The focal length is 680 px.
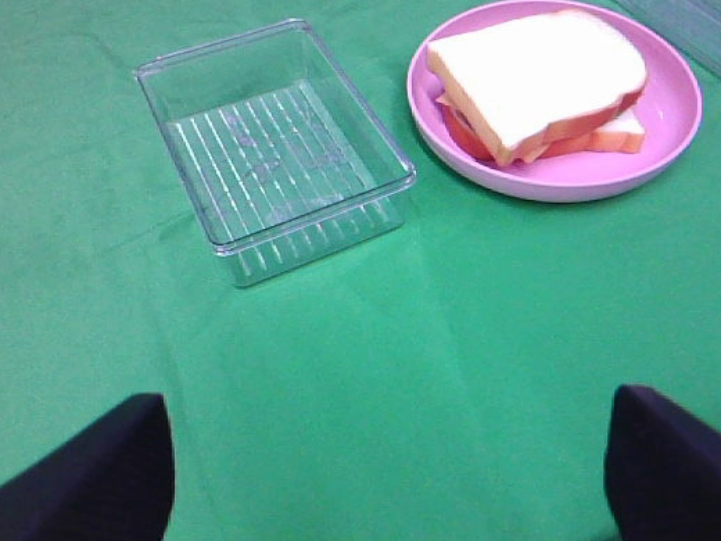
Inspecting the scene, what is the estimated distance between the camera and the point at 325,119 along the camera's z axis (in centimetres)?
52.2

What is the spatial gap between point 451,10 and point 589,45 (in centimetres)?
15.6

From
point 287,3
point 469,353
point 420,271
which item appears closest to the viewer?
point 469,353

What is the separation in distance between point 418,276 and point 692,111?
0.765ft

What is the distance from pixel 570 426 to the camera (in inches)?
14.59

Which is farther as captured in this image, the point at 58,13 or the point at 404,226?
the point at 58,13

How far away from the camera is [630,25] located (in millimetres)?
528

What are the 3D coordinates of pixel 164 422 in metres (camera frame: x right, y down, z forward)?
(-0.033, 0.026, 0.119)

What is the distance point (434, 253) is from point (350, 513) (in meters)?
0.173

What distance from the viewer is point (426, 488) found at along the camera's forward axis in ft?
1.162

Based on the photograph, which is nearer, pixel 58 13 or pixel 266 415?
pixel 266 415

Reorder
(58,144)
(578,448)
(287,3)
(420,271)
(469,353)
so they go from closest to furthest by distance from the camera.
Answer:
(578,448) < (469,353) < (420,271) < (58,144) < (287,3)

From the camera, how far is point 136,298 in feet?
1.420

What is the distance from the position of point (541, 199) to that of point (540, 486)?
0.189 metres

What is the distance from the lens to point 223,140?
51.4 cm

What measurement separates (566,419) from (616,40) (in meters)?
0.285

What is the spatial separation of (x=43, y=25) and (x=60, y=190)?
208 mm

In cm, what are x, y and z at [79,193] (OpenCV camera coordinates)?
(-19.6, -5.4, 48.8)

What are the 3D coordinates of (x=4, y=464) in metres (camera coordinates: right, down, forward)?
(-0.187, 0.102, 0.374)

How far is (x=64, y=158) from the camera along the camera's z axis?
1.671ft

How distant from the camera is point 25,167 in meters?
0.506

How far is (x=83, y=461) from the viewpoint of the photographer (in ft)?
0.308

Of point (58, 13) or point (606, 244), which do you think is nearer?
point (606, 244)
